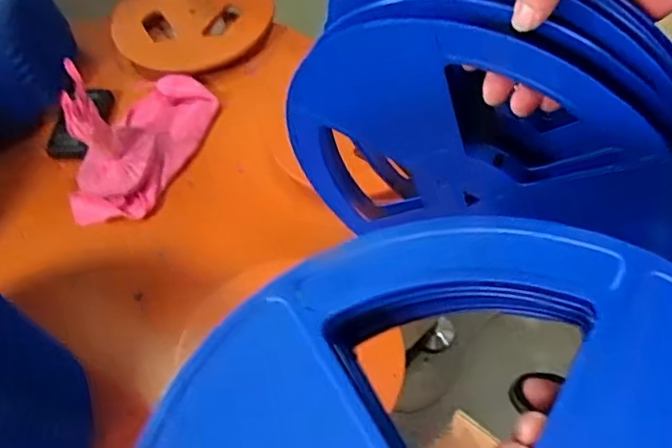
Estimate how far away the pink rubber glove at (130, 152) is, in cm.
89.4
